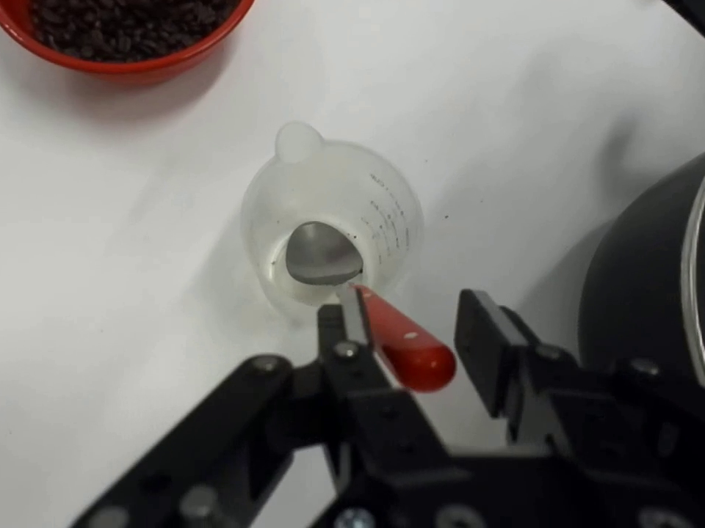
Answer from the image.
Please determine whether the spot at pixel column 475, row 115 is closer to the camera than the spot at pixel column 250, row 344.
Options: No | Yes
No
Camera-to-spot at pixel column 51, row 231 range?
Options: 12 cm | 31 cm | 50 cm | 19 cm
31 cm
Tell me the distance between the spot at pixel column 475, row 115 and the spot at pixel column 675, row 63.
Options: 16 cm | 23 cm
16 cm
Which one's nearer, the spot at pixel column 68, row 426 or the spot at pixel column 675, row 63?
Options: the spot at pixel column 675, row 63 | the spot at pixel column 68, row 426
the spot at pixel column 68, row 426
depth from camera for the spot at pixel column 46, row 373
Options: 47 cm | 11 cm | 29 cm | 17 cm
29 cm
